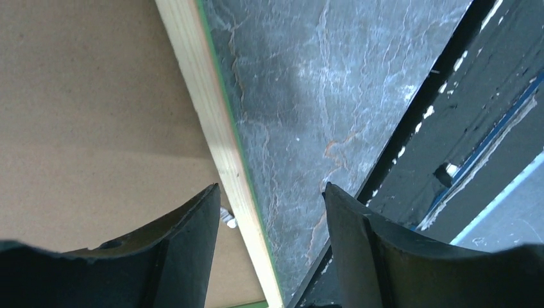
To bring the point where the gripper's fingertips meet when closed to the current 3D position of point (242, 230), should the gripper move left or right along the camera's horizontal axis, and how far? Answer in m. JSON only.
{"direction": "left", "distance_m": 0.023}

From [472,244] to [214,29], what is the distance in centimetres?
31.9

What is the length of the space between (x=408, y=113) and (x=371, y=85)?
39 millimetres

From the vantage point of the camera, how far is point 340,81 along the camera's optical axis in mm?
159

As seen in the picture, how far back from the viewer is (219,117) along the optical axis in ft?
0.484

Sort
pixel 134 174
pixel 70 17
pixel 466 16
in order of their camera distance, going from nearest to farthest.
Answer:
pixel 70 17, pixel 466 16, pixel 134 174

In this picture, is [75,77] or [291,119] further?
[291,119]

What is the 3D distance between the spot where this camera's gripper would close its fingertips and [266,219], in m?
0.083

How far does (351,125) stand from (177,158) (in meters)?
0.111

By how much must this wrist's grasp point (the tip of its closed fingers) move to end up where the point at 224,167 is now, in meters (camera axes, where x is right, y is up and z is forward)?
(-0.029, 0.011, 0.018)

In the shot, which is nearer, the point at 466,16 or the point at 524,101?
the point at 466,16

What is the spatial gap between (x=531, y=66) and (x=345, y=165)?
126 mm

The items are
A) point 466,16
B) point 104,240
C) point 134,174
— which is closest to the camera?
point 466,16

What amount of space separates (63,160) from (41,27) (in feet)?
0.251

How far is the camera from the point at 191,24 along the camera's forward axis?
0.118 meters

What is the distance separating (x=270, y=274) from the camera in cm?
24.7

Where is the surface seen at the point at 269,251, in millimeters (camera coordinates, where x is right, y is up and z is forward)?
(-7, -83, 239)

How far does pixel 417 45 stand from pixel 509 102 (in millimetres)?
87

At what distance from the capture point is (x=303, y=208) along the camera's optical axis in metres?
0.223

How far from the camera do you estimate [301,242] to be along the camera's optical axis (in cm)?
25.3

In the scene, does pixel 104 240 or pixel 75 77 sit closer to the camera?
pixel 75 77

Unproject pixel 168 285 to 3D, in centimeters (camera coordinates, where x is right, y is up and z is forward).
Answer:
(-2.9, -3.5, 7.5)

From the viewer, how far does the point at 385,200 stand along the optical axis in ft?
0.750

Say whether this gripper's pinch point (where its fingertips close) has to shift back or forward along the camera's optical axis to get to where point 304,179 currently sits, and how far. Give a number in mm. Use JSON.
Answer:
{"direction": "forward", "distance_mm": 54}

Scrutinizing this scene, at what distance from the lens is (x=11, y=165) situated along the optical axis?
0.517 feet

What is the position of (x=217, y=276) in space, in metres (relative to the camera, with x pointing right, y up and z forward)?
(-0.053, -0.110, 0.251)

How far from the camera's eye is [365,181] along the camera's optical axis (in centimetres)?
21.4
